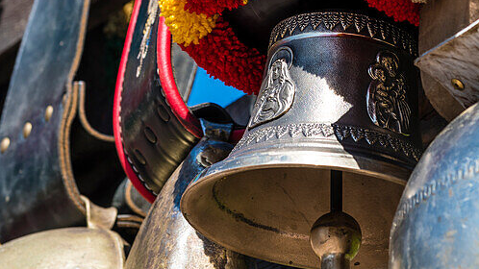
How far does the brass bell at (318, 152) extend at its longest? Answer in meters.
0.19 m.

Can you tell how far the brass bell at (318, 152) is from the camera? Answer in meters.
1.31 m.

